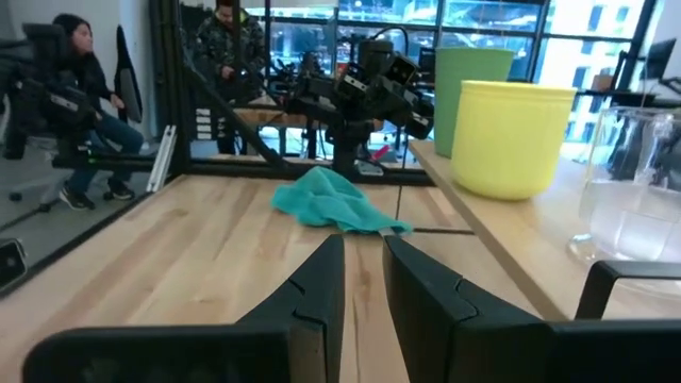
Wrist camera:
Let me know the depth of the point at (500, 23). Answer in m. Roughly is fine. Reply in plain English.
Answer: From the lens, the point at (500, 23) is about 4.09 metres away.
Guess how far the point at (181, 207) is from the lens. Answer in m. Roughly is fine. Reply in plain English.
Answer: The distance between the lens and the point at (181, 207) is 0.60 metres.
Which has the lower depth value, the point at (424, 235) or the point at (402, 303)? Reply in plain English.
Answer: In this photo, of the point at (424, 235) and the point at (402, 303), the one closer to the camera is the point at (402, 303).
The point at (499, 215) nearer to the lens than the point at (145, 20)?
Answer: Yes.
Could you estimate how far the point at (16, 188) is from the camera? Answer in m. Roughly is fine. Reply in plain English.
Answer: Seen from the camera, the point at (16, 188) lies at a depth of 2.74 metres.
